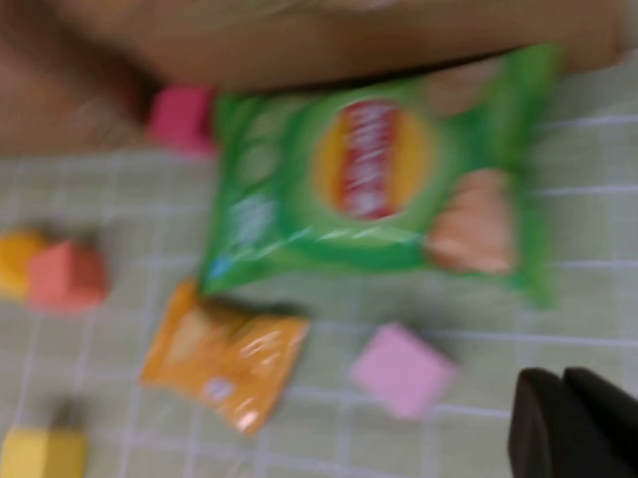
the depth at the point at (140, 190)? Roughly is fine. about 45 centimetres
Tell me the distance between the point at (623, 274) and the point at (379, 110). Roughly is fine. about 15 centimetres
Where along the depth axis is the point at (623, 274), counting from the camera? Roughly is fine. about 31 centimetres
Find the depth of the point at (379, 110). Roughly is fine. about 33 centimetres
What's the z-distance of the point at (535, 218) from the camera? Roughly is fine. about 31 centimetres
Give an estimate of the distance between the point at (38, 46) and the point at (290, 446). Roughly is fine. about 27 centimetres
Tell me the distance from the viewpoint to the point at (531, 108). Roughly is fine. about 32 centimetres
I'd like the distance from the camera to the point at (38, 46). Roughly is fine. about 35 centimetres
